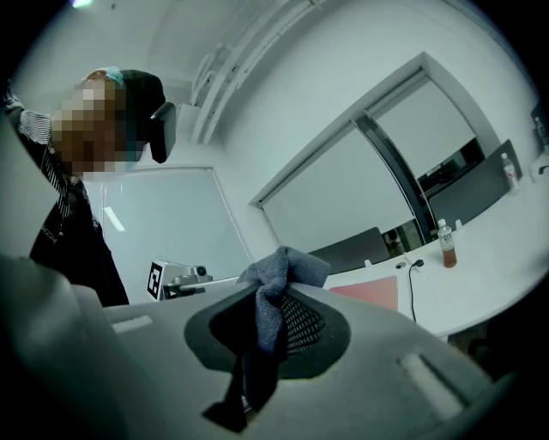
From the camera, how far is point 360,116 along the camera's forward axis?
2.404 feet

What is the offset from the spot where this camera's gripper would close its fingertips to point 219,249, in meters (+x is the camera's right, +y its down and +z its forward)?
(-0.475, 0.218, 0.941)

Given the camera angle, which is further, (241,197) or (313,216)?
(241,197)

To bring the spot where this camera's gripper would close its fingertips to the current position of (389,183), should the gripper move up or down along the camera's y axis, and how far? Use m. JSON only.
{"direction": "up", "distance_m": 0.293}

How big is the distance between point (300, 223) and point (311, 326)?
3.621 feet

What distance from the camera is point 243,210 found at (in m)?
1.377

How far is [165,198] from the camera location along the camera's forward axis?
0.909 metres

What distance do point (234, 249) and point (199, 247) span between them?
313 millimetres

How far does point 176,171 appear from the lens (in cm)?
105.7

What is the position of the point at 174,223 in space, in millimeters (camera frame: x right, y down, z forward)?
(-808, 46, 887)

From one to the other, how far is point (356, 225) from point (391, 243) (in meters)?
0.298

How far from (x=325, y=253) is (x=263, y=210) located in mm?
819

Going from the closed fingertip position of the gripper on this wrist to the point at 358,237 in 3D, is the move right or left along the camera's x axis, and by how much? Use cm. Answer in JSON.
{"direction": "right", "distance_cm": 63.1}

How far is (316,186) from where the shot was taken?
1.027m

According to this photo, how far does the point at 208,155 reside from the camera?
1.395 metres

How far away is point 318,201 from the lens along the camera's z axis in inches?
40.66

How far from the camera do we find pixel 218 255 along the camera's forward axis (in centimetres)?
102.0

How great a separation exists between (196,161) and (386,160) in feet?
5.842

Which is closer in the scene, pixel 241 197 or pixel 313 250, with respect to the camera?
pixel 313 250

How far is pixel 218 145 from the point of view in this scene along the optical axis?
5.110 ft

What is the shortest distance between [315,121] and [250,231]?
1.151 m

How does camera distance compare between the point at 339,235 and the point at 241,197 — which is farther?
the point at 241,197

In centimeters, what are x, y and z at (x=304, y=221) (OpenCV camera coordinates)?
(26.2, 2.8, 111.9)

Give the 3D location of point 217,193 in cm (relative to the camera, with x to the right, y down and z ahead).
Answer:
(-60.1, -25.4, 127.0)

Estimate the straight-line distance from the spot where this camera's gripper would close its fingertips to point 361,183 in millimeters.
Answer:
1007
